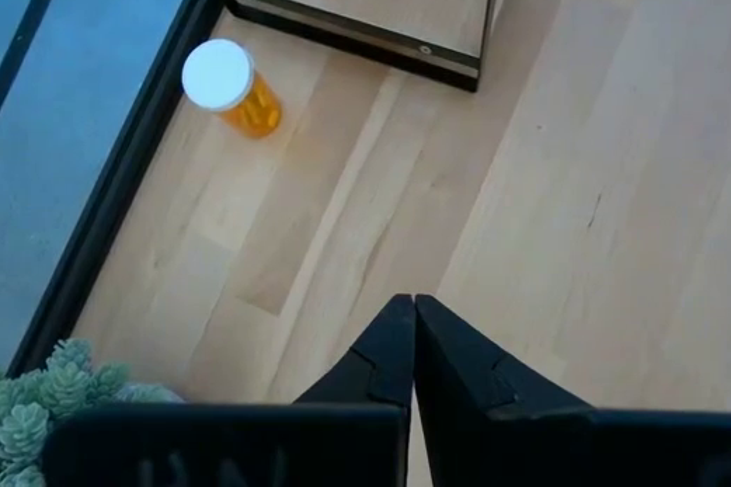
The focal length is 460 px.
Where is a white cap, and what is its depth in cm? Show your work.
Position in the image: (219, 72)
Opposite edges: (218, 39), (218, 110)
Span in the image = 110 − 39 = 71 px
Physical span ≈ 4.5 cm
Depth = focal length × physical span / span in the image = 460 × 4.5 / 71 = 29.2 cm
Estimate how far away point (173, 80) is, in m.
0.346
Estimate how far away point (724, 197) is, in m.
0.286
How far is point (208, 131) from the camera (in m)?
0.348
